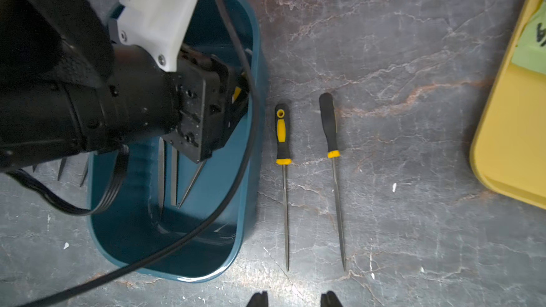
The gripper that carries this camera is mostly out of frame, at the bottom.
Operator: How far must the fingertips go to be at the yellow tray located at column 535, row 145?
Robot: 25.4cm
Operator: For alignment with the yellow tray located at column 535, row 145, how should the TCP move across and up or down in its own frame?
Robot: right by 21.9cm and up by 3.1cm
